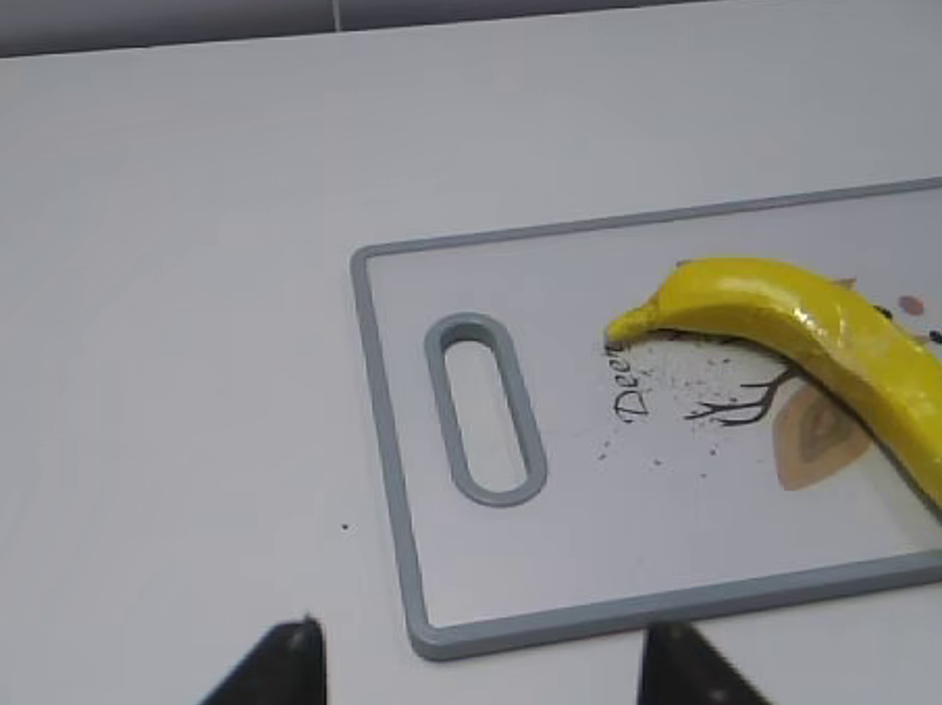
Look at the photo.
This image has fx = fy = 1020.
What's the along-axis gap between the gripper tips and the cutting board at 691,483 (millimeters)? In the pointing direction, the distance still to close between the jaws and the cutting board at 691,483 is 274 mm.
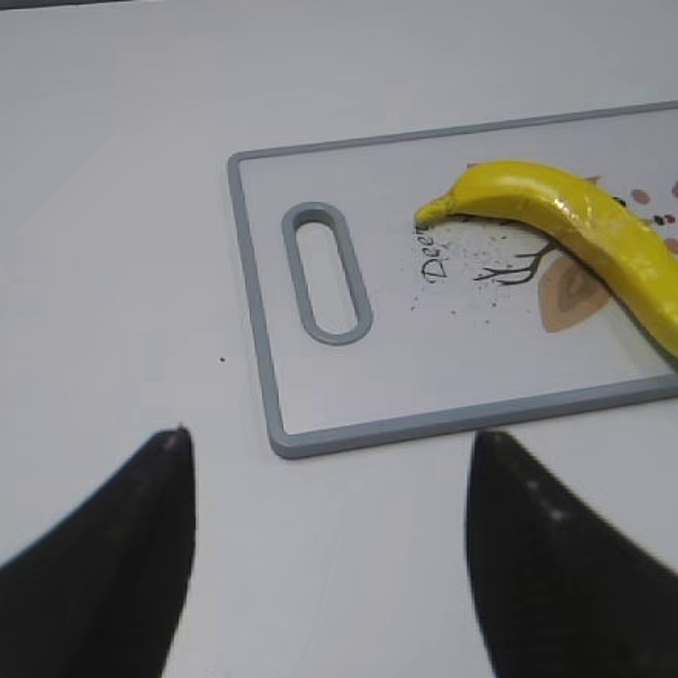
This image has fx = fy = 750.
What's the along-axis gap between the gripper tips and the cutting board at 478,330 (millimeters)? In the pointing direction, the distance still to close between the jaws and the cutting board at 478,330 is 274 mm.
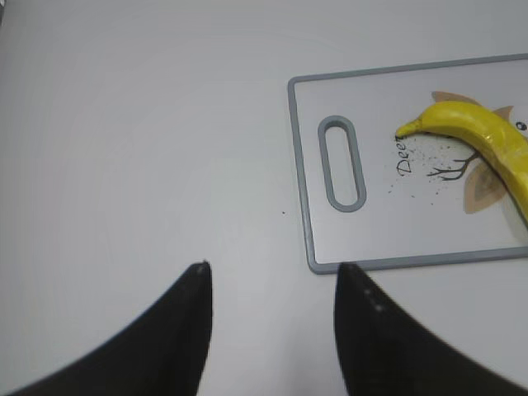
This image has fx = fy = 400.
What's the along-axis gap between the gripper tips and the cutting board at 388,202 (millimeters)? In the pointing direction, the distance still to close between the jaws and the cutting board at 388,202 is 270 mm.
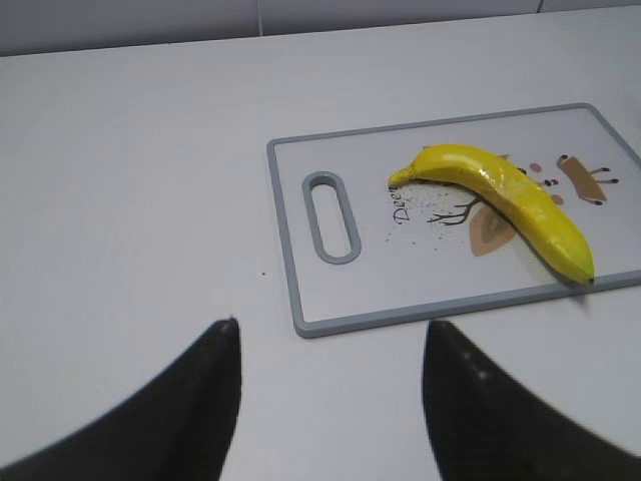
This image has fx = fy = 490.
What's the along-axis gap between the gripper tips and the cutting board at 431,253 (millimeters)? In the pointing direction, the distance still to close between the jaws and the cutting board at 431,253 is 275 mm.
